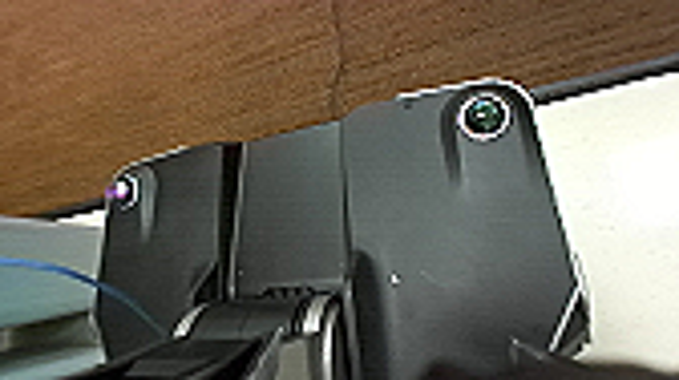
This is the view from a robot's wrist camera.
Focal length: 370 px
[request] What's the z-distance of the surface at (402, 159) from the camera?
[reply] 44.3 centimeters.
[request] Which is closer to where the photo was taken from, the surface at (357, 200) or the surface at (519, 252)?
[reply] The surface at (519, 252).
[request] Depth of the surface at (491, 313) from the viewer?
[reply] 38.3 centimeters.
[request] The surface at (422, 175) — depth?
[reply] 43.0 centimeters.
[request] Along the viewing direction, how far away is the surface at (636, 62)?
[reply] 58.0 centimeters.
